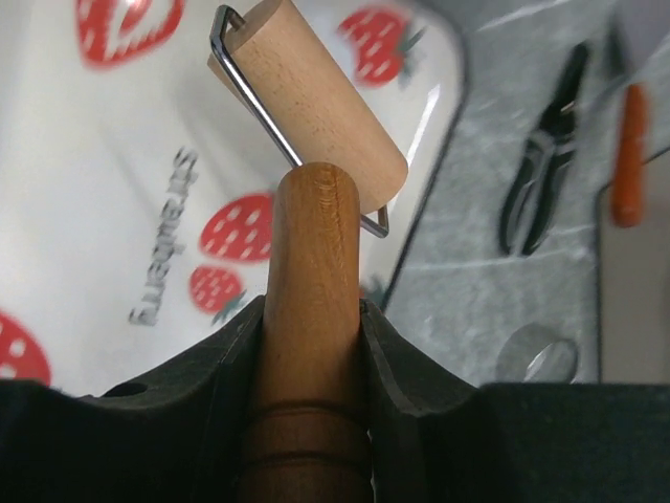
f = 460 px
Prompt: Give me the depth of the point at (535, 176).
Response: 14.6in

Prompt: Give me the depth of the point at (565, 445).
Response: 1.2in

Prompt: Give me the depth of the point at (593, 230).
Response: 17.5in

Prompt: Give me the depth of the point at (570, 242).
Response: 17.1in

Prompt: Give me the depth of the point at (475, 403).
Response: 1.6in

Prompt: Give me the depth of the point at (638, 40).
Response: 14.9in

